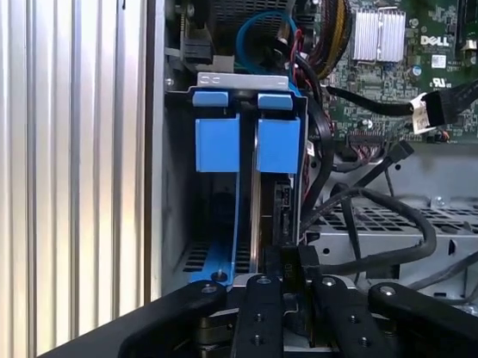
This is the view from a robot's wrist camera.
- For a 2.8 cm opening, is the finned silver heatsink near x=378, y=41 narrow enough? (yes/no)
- no
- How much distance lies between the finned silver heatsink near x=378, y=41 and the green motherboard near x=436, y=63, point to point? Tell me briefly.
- It comes to 5.9 cm.
